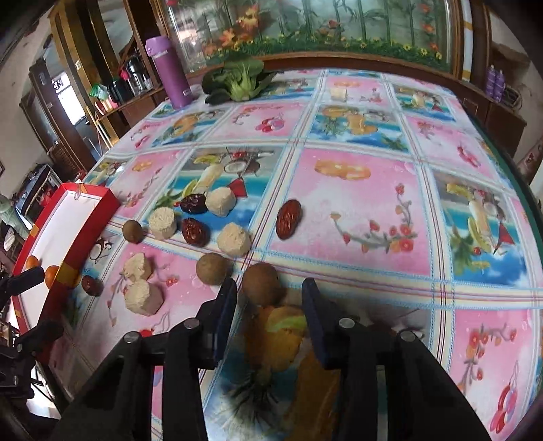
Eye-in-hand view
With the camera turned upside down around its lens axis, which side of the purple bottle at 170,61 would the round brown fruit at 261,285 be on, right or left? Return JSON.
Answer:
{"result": "left"}
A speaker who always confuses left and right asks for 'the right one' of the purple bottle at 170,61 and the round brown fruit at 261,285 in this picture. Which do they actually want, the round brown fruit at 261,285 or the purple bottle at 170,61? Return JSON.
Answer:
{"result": "the purple bottle"}
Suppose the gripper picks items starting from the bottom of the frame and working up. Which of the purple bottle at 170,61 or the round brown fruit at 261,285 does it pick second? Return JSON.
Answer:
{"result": "the purple bottle"}
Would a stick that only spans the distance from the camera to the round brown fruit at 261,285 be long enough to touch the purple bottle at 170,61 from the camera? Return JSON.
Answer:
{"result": "no"}
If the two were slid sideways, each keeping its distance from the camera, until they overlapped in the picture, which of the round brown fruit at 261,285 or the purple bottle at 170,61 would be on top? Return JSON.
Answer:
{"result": "the round brown fruit"}
